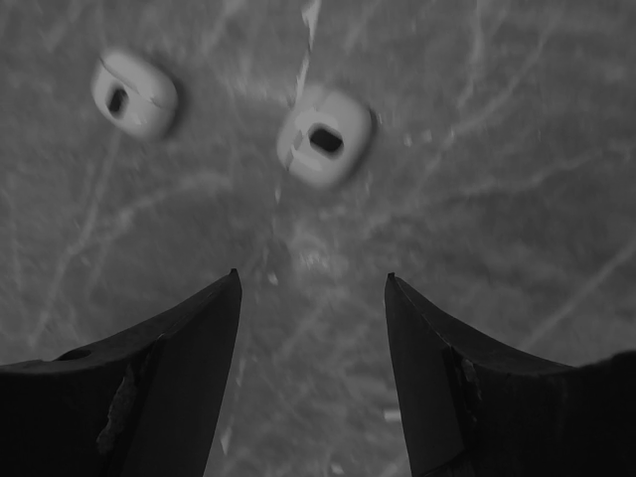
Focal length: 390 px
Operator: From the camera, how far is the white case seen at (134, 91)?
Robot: Looks like 23.4 cm.
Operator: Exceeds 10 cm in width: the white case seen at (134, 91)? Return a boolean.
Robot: False
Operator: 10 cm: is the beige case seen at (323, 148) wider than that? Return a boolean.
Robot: False
